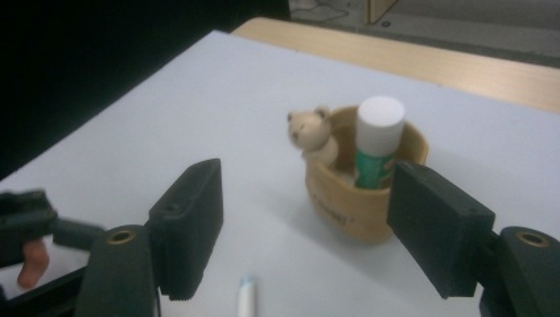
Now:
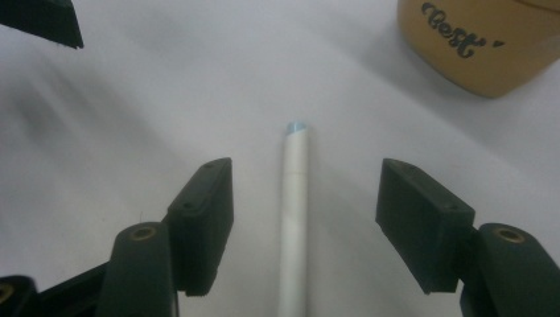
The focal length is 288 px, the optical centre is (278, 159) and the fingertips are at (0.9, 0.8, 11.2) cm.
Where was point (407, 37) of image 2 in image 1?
[315, 208]
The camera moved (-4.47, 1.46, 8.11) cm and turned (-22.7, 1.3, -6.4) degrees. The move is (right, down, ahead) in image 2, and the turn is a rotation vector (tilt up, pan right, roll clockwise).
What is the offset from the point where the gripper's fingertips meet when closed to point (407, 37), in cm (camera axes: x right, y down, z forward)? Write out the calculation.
In image 1: (315, 208)
Lens distortion: small
With the camera's turn undone = (315, 208) rotated by (22.7, -1.3, 6.4) degrees = (309, 96)
Shift in x = 309 − 407 = -98 px
Pixels from centre = 309 − 278 = 31 px
Depth = (focal length × move right − pixels from centre × move ahead) / shift = (288 × (-4.47) − 31 × 8.11) / (-98) = (-1287.36 − 251.41) / (-98) = -1538.77 / (-98) = 15.7 cm
Right of the camera = (x − centre x) × depth / focal length = (407 − 278) × 15.7 / 288 = 7.0 cm
Down from the camera = (y − centre y) × depth / focal length = (37 − 159) × 15.7 / 288 = -6.7 cm
Offset = (right, down, depth) − fingertips = (7.0, -6.7, 15.7) − (0.9, 0.8, 11.2) = (6.1, -7.5, 4.5) cm
Between the fingers? no
